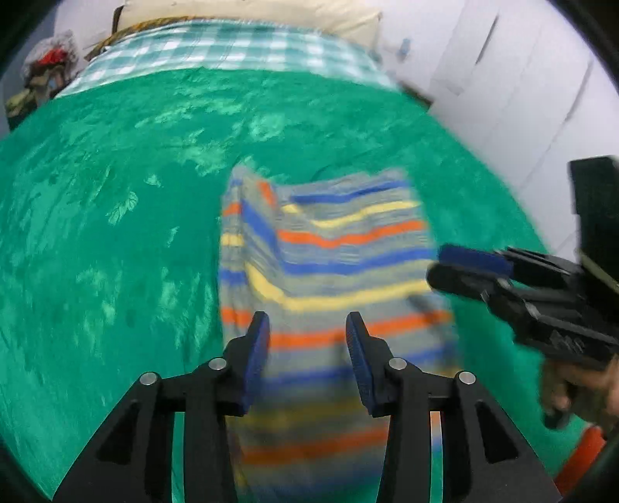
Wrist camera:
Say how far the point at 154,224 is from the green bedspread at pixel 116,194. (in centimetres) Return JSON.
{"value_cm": 8.5}
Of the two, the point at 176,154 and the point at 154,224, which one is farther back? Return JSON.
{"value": "point at 176,154"}
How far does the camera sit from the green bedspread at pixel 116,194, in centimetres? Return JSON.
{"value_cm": 20.4}
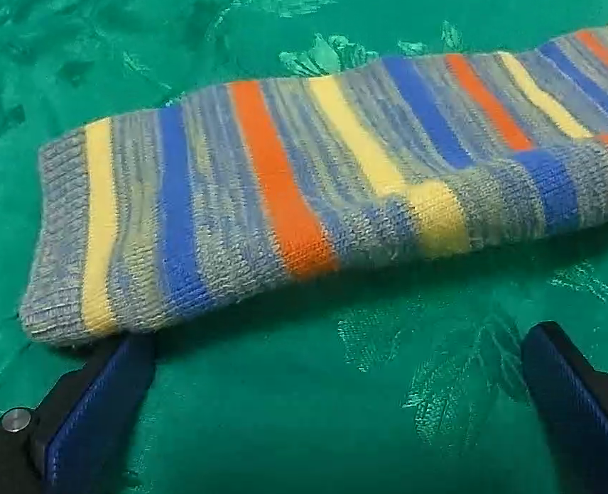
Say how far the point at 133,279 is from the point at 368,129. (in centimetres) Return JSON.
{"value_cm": 7.3}
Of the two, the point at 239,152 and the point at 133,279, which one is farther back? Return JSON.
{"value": "point at 239,152"}
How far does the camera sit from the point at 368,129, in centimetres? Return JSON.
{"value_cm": 11.7}
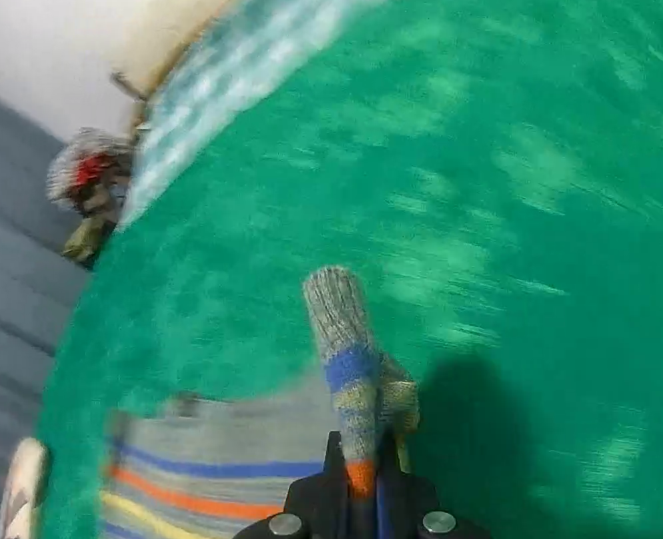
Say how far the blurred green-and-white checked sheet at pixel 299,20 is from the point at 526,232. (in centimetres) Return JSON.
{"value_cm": 99.4}
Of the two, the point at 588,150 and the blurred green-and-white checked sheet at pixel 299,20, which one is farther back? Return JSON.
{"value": "blurred green-and-white checked sheet at pixel 299,20"}
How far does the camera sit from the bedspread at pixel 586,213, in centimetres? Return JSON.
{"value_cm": 15.3}
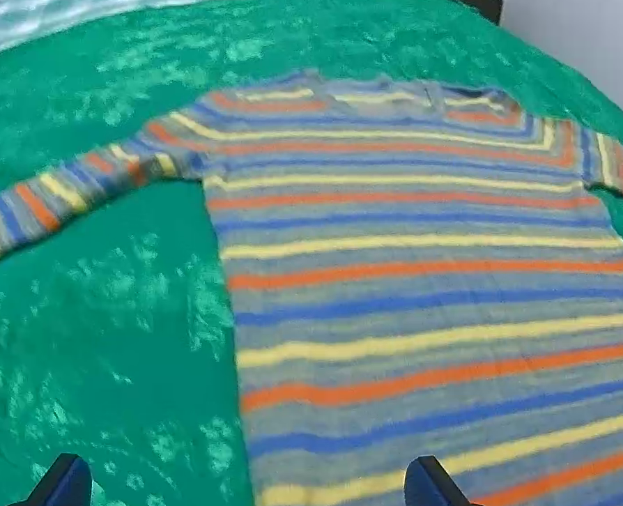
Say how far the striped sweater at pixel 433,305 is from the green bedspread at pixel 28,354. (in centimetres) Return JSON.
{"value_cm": 25.7}
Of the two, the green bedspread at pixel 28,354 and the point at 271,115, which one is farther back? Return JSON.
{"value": "point at 271,115"}
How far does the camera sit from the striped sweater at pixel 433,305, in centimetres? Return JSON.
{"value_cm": 26.4}
